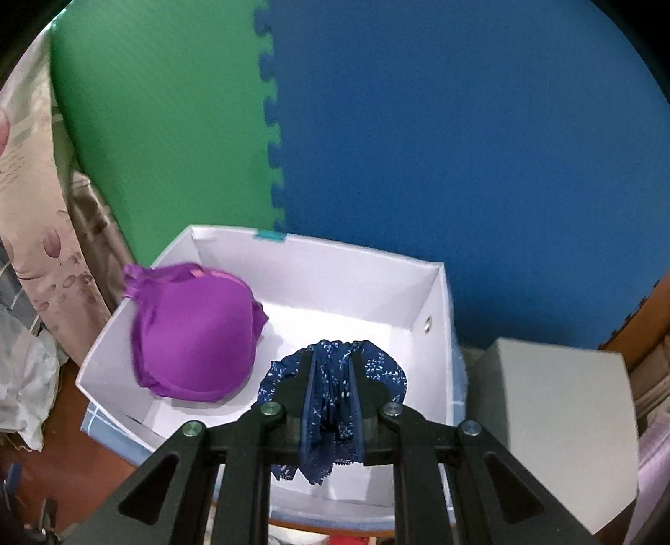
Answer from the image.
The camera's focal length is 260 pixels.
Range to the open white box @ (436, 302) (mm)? About 235 millimeters from the camera.
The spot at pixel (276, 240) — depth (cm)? Depth: 26.5 centimeters.
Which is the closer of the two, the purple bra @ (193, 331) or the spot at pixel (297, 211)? The purple bra @ (193, 331), by the look of it.
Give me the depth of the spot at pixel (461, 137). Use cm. It's 26.6 centimeters away.
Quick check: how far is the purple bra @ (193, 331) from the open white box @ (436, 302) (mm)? 231 millimeters
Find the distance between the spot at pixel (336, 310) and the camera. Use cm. Depth: 31.8 centimeters.
